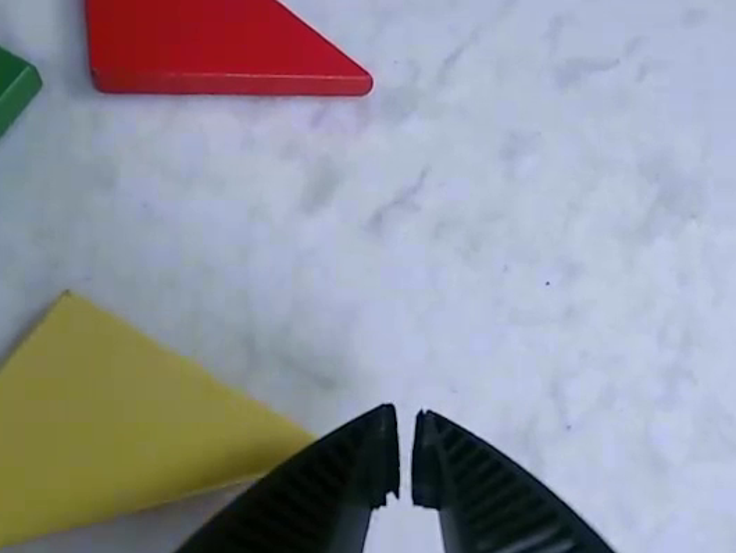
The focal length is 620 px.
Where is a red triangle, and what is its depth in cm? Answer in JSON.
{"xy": [172, 47], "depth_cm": 15.4}
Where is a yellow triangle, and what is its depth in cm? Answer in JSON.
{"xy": [102, 424], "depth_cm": 13.1}
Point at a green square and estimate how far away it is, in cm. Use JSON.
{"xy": [10, 79], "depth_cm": 14.0}
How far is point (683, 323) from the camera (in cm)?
18.8
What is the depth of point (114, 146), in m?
0.151
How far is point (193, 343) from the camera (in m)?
0.146
